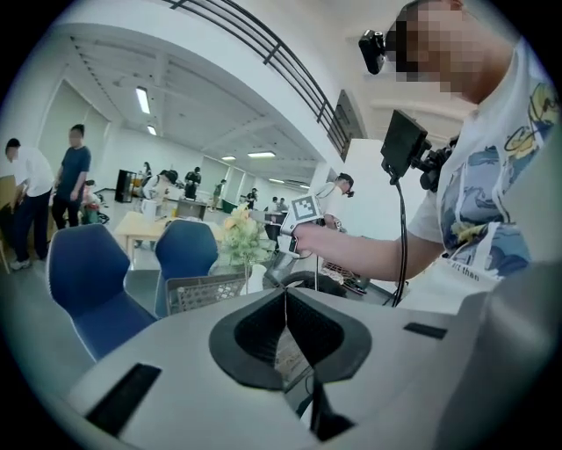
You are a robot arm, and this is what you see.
Point to a vase, then give the depth in centimetres. If it isn't there, say "N/A". Answer: (255, 277), 54 centimetres
